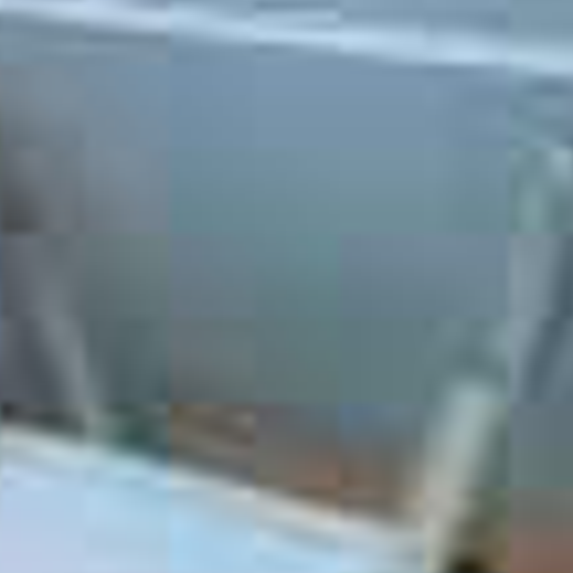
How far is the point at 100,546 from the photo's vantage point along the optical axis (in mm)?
381

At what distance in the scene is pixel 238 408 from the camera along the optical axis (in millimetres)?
506

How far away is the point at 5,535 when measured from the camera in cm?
38.7

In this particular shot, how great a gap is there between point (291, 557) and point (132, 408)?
184mm

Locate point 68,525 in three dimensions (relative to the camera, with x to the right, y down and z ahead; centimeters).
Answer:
(-7.6, 8.4, 38.8)

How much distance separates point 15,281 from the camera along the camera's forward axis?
0.455 metres

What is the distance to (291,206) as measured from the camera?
41.7cm

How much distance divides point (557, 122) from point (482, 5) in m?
0.046

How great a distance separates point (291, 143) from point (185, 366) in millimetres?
143

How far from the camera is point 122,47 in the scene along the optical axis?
0.399 metres

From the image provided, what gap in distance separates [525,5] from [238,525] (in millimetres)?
197

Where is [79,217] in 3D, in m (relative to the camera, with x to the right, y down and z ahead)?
(-0.086, -0.029, 0.465)

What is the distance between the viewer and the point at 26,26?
0.411m

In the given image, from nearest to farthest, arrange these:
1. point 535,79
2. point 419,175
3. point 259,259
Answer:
point 535,79
point 419,175
point 259,259

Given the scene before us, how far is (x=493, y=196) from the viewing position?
379 mm

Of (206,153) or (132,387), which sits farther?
(132,387)

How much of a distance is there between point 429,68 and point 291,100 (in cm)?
5.1

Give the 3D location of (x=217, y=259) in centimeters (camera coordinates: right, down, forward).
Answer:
(-2.8, -1.1, 44.9)

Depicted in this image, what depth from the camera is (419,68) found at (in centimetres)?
36.2

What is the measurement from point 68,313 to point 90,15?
157 millimetres

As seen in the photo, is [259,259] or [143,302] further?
[143,302]

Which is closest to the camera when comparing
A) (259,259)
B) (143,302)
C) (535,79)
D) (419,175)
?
(535,79)

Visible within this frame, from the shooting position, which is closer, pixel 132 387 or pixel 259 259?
pixel 259 259
